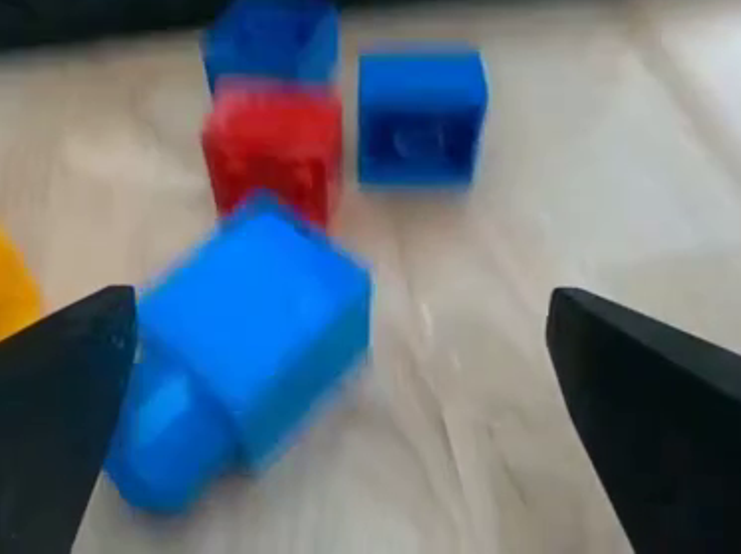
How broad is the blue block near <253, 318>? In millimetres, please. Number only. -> 40
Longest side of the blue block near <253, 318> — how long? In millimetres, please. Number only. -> 57
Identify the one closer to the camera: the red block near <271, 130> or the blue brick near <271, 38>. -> red block
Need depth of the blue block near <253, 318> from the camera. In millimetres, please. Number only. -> 117
